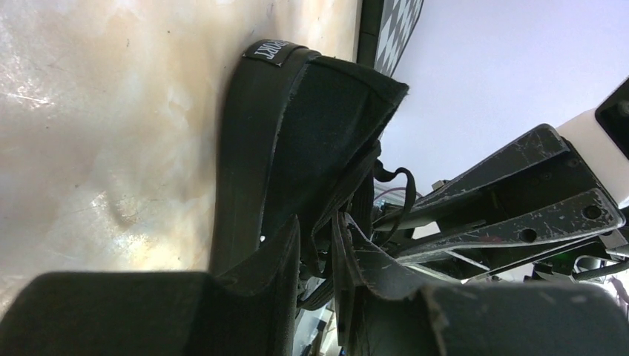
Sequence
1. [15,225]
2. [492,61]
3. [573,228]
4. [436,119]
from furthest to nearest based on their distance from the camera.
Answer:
1. [436,119]
2. [492,61]
3. [573,228]
4. [15,225]

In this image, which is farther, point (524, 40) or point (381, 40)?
point (524, 40)

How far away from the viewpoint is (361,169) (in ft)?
0.545

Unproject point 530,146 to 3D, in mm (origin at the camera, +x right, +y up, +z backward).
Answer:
(130, 20, -196)

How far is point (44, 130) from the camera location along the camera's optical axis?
0.078m

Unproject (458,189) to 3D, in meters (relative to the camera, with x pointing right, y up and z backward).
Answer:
(0.088, -0.007, -0.203)

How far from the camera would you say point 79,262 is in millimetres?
101

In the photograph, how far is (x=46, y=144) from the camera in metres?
0.079

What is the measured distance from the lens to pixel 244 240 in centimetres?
16.9

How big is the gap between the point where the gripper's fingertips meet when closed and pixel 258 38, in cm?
9.2

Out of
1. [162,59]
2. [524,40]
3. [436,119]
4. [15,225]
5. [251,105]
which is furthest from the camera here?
[436,119]

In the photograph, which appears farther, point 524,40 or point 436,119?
point 436,119

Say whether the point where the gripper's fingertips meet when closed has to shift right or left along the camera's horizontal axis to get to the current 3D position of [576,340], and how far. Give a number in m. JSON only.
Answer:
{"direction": "right", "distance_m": 0.025}

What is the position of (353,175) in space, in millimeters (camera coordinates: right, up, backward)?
(17, 1, -164)

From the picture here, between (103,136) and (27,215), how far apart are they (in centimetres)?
2.7

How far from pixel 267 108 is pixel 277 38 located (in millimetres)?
56

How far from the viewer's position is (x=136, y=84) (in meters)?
0.098

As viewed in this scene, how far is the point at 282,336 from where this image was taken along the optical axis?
3.99 inches

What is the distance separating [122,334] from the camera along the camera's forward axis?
3.1 cm

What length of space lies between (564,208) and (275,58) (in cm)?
17.6

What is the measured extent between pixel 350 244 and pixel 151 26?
93mm

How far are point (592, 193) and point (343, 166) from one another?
14.0 centimetres

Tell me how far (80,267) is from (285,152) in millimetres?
86

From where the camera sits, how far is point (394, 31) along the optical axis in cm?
38.9

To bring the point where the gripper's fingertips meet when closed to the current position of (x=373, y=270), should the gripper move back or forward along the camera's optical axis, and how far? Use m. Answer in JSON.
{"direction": "back", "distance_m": 0.064}

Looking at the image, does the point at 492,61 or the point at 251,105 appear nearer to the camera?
the point at 251,105

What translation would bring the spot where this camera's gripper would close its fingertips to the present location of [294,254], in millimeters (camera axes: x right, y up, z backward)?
(-10, -11, 21)
